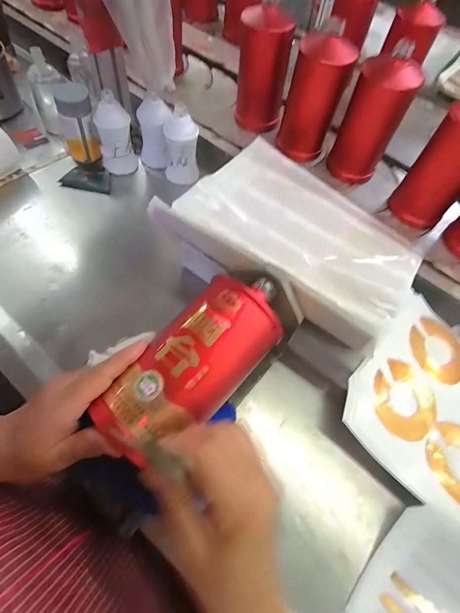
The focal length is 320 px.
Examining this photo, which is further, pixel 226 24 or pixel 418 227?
pixel 226 24

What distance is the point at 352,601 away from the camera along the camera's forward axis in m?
0.287

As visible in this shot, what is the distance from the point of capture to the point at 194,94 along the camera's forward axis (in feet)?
2.222

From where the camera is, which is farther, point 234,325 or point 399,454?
point 399,454

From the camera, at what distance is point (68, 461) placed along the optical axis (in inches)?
9.64

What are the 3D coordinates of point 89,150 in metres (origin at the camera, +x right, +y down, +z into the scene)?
(-0.239, -0.266, 0.538)

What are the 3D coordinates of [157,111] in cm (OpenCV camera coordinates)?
(-11.6, -31.3, 50.9)

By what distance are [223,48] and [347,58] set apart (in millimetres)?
443

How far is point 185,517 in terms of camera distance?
0.193 metres

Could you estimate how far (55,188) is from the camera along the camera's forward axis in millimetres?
525

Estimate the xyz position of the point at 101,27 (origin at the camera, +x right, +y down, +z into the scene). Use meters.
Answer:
(-0.186, -0.405, 0.459)

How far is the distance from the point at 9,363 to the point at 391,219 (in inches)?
24.19

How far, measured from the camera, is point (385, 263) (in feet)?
1.364

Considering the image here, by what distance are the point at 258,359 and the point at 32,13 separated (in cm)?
102.4

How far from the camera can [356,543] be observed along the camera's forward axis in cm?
30.8

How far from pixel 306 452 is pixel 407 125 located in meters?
0.687

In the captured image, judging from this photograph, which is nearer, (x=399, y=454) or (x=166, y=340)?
(x=166, y=340)

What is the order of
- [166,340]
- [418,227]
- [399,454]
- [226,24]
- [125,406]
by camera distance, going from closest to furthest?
[125,406] → [166,340] → [399,454] → [418,227] → [226,24]

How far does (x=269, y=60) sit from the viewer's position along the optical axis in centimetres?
52.2

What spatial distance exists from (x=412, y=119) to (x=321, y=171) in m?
0.277

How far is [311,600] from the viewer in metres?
0.279

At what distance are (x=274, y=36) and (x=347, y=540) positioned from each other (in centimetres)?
66.7

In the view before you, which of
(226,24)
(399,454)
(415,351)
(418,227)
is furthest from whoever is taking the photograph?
(226,24)
